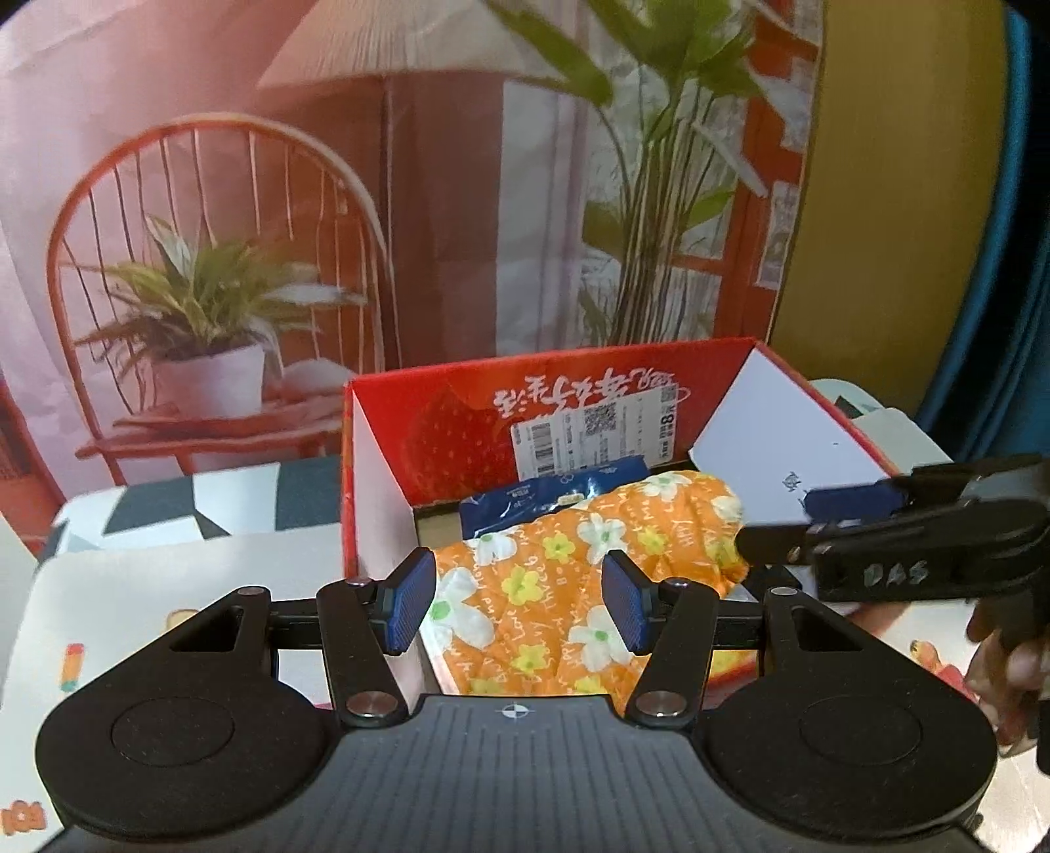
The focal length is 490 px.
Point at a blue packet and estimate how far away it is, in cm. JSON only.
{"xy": [558, 492], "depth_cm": 31.0}
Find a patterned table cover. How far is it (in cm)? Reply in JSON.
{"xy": [165, 590], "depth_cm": 28.7}
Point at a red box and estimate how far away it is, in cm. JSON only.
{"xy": [460, 407], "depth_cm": 30.5}
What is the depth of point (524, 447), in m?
0.34
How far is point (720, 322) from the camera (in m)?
0.58
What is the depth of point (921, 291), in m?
0.48
